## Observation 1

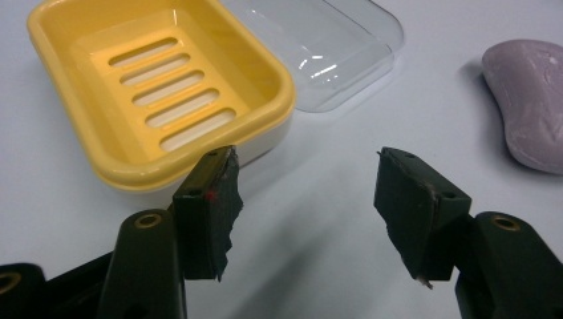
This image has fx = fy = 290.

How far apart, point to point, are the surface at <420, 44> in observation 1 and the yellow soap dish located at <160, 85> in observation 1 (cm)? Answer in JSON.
{"answer_cm": 18.6}
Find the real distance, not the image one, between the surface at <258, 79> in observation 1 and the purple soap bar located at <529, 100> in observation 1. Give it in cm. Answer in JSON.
{"answer_cm": 14.8}
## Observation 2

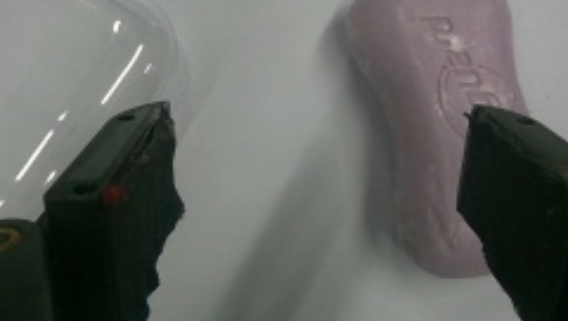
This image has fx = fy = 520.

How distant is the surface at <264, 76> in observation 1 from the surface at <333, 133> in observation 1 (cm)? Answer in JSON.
{"answer_cm": 5.1}
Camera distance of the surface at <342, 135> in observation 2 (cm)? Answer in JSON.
{"answer_cm": 17.1}
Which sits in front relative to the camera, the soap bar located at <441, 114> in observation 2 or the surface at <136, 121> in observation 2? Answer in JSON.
{"answer": "surface at <136, 121> in observation 2"}
